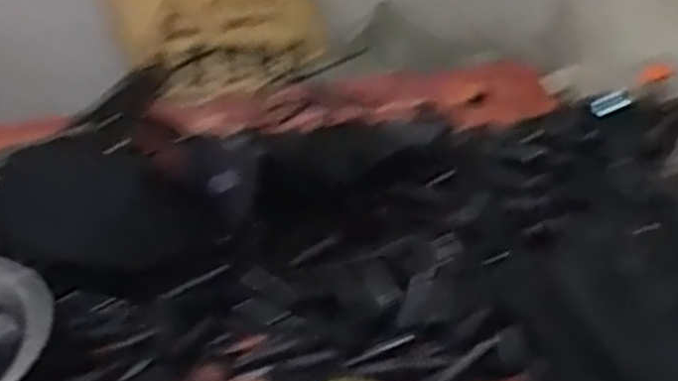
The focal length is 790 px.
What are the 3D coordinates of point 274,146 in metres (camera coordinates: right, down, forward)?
(-0.070, -0.047, 0.861)

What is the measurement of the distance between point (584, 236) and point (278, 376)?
32.9 cm

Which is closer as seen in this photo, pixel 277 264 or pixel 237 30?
pixel 277 264

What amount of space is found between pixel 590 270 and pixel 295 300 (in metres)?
0.28

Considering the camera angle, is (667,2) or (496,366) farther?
(667,2)

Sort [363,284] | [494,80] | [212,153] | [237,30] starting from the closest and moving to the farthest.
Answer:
1. [363,284]
2. [212,153]
3. [494,80]
4. [237,30]

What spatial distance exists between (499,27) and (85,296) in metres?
1.70

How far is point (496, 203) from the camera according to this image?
31.86 inches

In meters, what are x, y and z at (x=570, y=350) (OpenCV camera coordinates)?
(0.197, 0.137, 0.665)

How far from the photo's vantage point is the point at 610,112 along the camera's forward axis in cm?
98.9

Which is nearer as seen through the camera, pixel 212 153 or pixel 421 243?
pixel 421 243

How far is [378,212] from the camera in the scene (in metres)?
0.85

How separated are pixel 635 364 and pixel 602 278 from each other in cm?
10.4

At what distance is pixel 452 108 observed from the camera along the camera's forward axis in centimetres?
110.9

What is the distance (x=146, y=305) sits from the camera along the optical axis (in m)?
0.78

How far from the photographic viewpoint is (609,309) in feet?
2.25

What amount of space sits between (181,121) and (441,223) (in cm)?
41.3

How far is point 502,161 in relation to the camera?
3.142 feet

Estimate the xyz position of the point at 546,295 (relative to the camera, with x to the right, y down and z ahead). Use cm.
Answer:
(18.9, 9.6, 71.3)

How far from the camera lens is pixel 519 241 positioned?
0.77 metres

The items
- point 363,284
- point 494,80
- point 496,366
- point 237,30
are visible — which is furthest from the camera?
point 237,30

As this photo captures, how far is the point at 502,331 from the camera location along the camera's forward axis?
0.69m

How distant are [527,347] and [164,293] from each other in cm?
35.8
